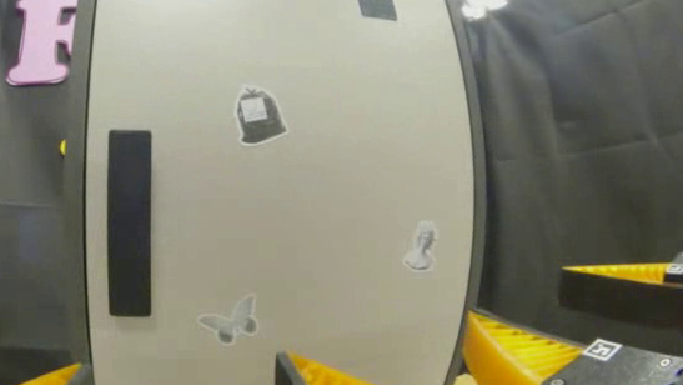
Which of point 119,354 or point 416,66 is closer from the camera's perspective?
point 119,354

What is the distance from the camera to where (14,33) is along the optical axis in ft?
2.228

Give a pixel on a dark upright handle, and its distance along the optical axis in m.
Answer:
(129, 223), 0.247 m

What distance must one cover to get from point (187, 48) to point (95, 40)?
0.243ft

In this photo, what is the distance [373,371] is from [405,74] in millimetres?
306

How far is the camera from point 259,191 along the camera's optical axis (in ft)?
0.965

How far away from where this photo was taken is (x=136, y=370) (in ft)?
0.836

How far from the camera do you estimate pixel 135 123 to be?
9.96 inches

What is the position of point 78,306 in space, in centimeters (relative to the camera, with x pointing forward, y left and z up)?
(23.7, 18.3, -10.4)

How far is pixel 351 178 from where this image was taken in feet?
1.078

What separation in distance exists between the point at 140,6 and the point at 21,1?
0.894 metres

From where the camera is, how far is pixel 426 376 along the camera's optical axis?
37.4 cm

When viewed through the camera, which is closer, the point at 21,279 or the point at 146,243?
the point at 146,243

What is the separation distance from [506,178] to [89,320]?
122.7 centimetres

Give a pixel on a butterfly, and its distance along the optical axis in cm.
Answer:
[234, 324], 28.7 cm

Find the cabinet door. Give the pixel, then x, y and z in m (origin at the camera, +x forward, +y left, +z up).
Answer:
[290, 199], at (0.305, 0.039, -0.006)

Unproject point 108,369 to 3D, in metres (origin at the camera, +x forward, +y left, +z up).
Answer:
(0.245, 0.162, -0.164)

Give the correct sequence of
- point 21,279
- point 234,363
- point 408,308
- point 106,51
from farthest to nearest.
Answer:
point 21,279
point 408,308
point 234,363
point 106,51

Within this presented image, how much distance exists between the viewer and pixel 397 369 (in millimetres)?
358

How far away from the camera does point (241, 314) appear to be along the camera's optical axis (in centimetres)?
29.0
